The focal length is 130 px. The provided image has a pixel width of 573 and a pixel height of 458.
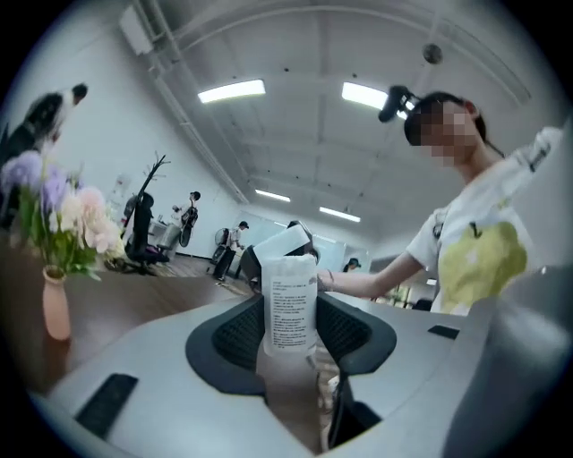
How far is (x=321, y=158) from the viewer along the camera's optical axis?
2.981m

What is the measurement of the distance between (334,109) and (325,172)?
5.602ft

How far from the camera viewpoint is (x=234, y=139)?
326.7 cm

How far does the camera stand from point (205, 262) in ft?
12.424

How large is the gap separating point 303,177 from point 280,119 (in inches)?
74.30

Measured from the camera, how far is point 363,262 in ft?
13.904

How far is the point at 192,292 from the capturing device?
0.555 meters

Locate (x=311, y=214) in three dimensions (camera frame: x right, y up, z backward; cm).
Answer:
(85.6, 51.2, -488.5)

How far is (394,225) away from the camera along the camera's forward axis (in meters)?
3.823

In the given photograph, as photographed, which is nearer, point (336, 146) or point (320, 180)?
point (336, 146)

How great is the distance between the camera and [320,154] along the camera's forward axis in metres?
2.872

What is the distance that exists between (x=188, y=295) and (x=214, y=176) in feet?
12.778

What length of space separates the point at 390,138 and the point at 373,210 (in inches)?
105.20

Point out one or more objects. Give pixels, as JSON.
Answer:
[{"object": "lid", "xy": [286, 240]}]

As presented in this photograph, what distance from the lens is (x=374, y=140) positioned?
1986 millimetres

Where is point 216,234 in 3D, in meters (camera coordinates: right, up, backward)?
(-2.428, -0.225, -4.295)

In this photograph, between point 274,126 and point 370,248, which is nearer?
point 274,126

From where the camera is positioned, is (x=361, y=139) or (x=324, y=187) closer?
(x=361, y=139)
